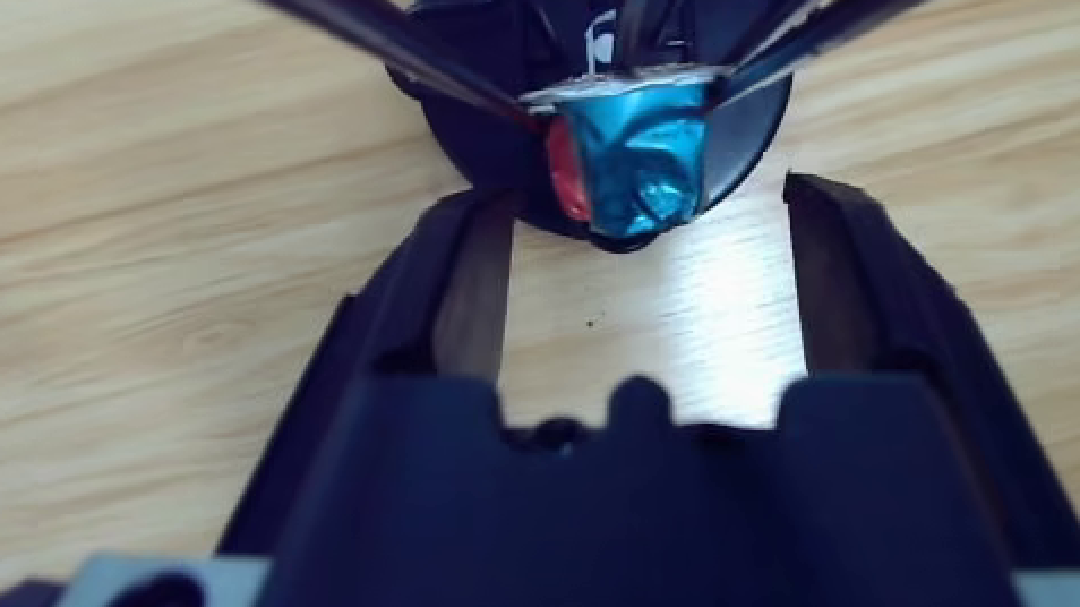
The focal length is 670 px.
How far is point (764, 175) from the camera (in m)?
0.207
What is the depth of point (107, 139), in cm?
19.6
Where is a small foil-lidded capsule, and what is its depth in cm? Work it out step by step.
Position in the image: (630, 130)
Opposite edges: (621, 79), (643, 236)
Apparent size = sqrt((643 - 621)^2 + (236 - 79)^2) = 159 px
Physical size ≈ 2.6 cm
Depth = focal length * physical size / apparent size = 670 * 2.6 / 159 = 11.0 cm
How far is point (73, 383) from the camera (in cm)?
20.1
